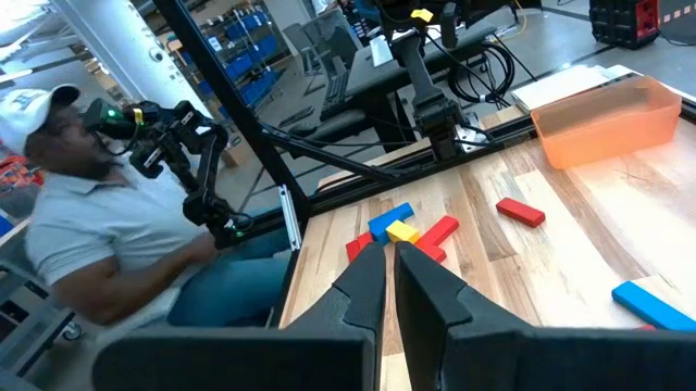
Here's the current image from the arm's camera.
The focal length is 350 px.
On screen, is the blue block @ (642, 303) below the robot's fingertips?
yes
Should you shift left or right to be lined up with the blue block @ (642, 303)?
right
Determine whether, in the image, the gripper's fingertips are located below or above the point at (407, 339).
above
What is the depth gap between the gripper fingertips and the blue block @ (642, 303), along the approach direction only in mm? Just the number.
207
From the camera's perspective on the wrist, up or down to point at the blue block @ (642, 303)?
down
